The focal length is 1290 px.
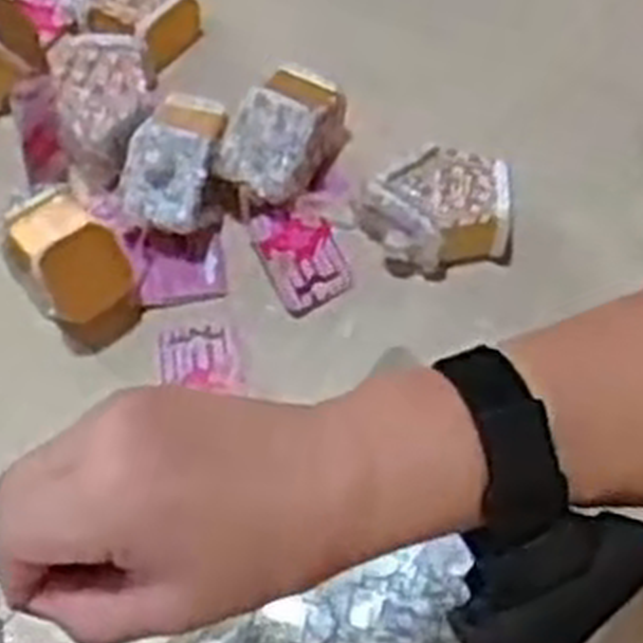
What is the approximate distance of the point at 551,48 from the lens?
0.82 meters

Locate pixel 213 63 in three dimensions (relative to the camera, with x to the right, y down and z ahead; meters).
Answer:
(-0.071, -0.169, 0.837)

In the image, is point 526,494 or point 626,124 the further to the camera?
point 626,124

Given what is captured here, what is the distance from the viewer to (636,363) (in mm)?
440

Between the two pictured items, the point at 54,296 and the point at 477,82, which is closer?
the point at 54,296

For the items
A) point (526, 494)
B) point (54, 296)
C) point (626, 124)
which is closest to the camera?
point (526, 494)

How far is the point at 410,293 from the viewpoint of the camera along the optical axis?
0.75m

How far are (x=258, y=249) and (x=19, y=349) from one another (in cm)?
14.3

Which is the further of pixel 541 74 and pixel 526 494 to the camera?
pixel 541 74

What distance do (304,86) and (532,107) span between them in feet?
0.52

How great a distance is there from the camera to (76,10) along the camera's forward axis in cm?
79.1

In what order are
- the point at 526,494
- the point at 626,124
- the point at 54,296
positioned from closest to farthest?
the point at 526,494
the point at 54,296
the point at 626,124

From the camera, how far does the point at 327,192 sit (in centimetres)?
77.9

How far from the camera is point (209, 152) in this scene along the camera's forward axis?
2.376 feet

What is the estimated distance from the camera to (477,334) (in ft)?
2.43

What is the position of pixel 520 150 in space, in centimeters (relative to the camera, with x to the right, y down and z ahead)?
(12.4, -10.6, 79.0)

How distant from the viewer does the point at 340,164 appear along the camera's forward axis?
783 mm

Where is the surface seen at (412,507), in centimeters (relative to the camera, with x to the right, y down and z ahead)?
(2.9, 5.8, 41.1)

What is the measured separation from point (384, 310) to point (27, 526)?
377mm

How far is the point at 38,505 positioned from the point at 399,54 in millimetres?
497

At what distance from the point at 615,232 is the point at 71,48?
34.7 cm

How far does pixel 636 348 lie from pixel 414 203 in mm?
305

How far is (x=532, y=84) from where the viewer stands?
80.8 cm
